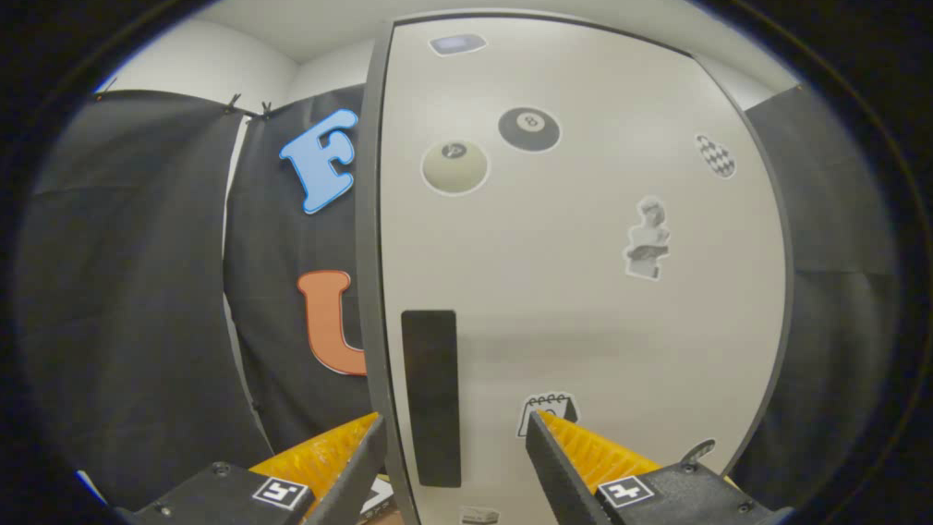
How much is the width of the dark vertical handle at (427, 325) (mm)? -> Approx. 34 mm
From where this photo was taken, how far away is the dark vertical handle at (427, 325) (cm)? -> Approx. 19.0 cm
